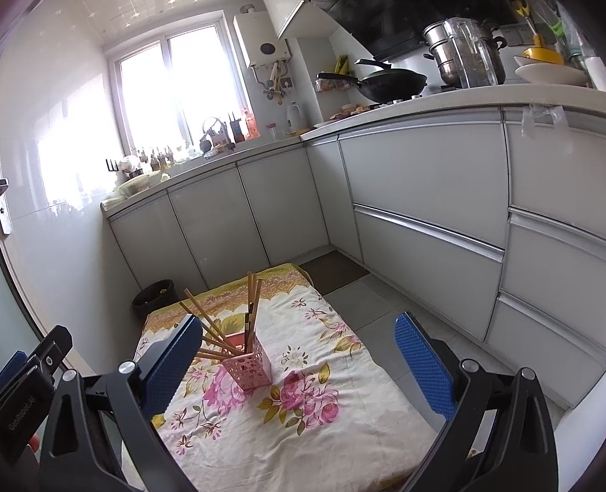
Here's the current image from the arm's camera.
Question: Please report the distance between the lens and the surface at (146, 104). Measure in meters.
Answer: 1.40 meters.

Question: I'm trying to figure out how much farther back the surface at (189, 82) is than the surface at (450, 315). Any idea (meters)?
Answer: 0.78 meters.

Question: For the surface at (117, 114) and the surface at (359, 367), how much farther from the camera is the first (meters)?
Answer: 0.88 meters.

